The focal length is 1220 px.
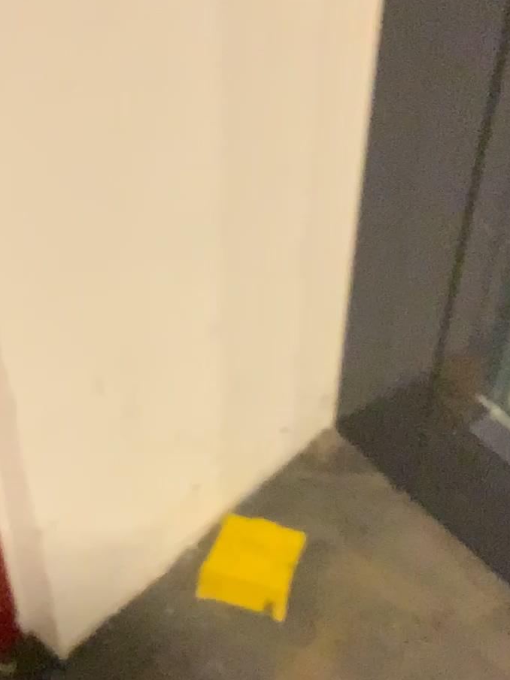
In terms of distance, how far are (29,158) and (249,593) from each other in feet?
2.27

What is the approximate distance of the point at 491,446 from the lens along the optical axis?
4.40 ft

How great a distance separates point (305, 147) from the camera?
1.18 metres

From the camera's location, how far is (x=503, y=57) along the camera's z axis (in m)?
1.04

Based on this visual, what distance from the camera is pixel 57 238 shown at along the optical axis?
3.17 ft

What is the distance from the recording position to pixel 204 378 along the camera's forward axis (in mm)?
1280

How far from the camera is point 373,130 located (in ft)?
4.06

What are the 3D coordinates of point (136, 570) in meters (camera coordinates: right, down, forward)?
(-0.14, 0.27, 1.41)

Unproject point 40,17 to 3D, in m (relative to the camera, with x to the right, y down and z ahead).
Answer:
(-0.15, -0.22, 0.82)

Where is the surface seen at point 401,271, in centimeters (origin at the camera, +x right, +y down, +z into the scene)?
(16, -7, 132)

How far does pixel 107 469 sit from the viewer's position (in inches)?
48.5

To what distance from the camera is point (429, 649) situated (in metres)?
1.39

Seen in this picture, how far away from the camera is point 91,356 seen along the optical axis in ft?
3.58
